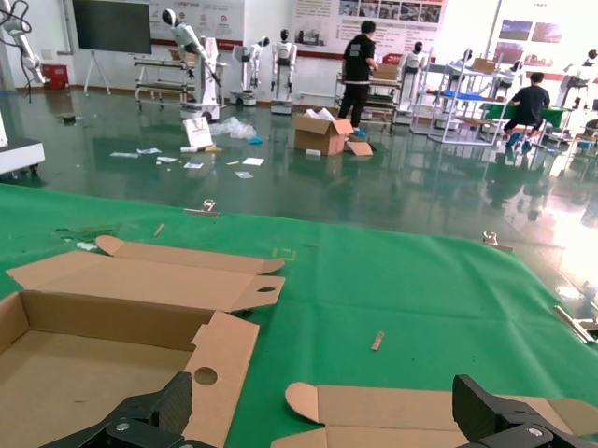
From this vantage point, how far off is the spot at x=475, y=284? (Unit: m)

approximately 0.583 m

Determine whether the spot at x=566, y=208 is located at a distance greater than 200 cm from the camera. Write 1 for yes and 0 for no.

1

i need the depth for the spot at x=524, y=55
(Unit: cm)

approximately 499.9 cm

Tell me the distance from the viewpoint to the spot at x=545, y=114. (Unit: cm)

approximately 491.1 cm

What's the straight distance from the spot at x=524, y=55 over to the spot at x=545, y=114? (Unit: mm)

approximately 875 mm

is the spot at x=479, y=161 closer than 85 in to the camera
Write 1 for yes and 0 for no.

0

